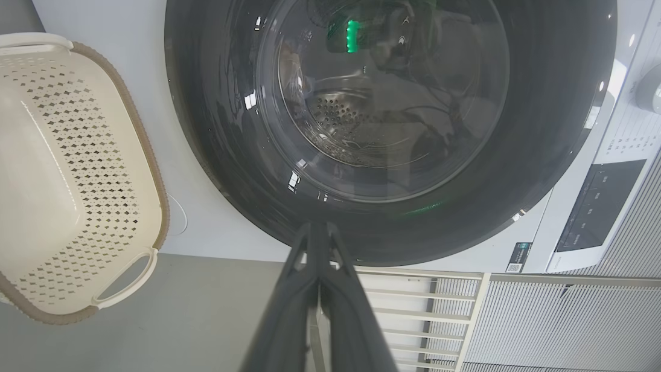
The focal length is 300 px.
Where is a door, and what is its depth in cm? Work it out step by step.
Location: (200, 118)
Endpoints: (178, 116), (587, 116)
Apparent size = 587 - 178 = 409 px
Physical size: about 43.8 cm
Distance = focal length * physical size / apparent size = 300 * 43.8 / 409 = 32.1 cm
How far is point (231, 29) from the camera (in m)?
0.310
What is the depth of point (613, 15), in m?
0.242
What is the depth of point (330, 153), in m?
0.407
